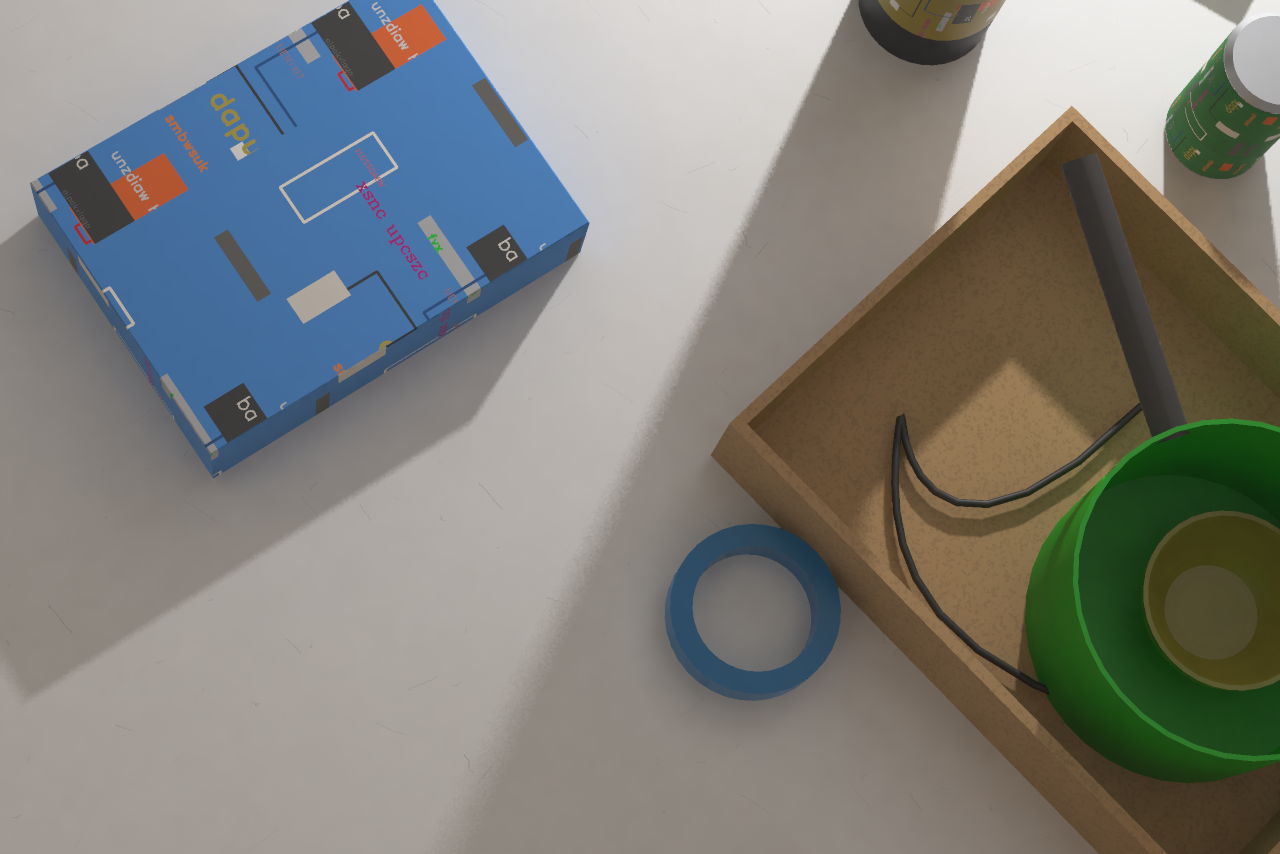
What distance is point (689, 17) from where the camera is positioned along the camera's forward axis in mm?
1717

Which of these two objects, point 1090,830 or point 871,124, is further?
point 871,124

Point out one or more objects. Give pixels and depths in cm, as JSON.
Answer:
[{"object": "can", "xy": [1230, 103], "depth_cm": 163.5}, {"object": "box", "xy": [309, 221], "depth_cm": 159.0}]

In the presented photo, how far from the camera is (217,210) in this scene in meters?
1.584

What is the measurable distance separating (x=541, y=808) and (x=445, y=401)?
253 millimetres

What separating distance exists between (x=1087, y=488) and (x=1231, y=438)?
108mm

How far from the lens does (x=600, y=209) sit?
1.676 meters

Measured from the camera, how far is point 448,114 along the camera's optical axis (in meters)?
1.618

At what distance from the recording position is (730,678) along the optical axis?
1.584 metres

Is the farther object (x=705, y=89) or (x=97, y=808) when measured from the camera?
(x=705, y=89)

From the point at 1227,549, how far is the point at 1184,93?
0.292m

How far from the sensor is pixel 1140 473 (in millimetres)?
1652

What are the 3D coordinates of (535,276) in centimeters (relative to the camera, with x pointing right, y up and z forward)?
(-6.4, 9.2, 164.9)

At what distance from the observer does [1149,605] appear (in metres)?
1.627

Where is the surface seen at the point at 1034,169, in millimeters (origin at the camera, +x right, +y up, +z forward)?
(252, 164, 1717)

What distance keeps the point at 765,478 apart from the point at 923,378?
14.2cm

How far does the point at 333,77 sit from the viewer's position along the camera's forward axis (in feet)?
5.300
